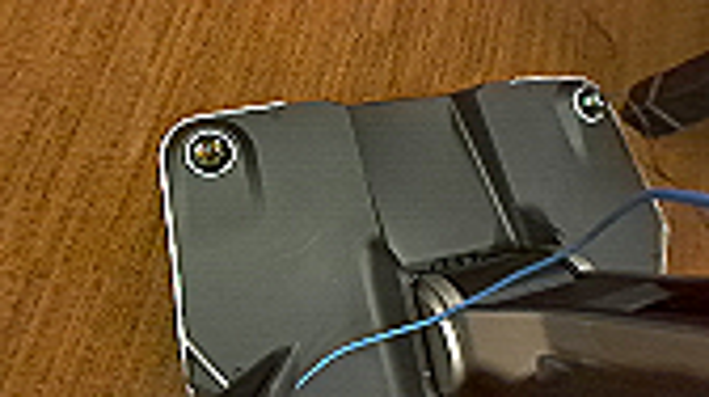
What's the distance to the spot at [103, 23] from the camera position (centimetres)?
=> 71.1 cm
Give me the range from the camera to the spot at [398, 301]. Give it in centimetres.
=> 41.8 cm
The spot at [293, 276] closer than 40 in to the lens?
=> yes
